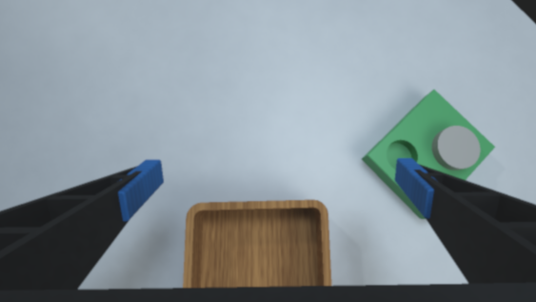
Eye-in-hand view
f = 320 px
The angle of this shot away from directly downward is 11°.
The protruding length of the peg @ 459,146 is 0.008 metres.
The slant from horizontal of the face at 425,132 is 0°.
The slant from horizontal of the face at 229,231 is 0°.
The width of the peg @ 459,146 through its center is 0.030 metres.
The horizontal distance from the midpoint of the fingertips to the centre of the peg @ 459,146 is 0.125 metres.
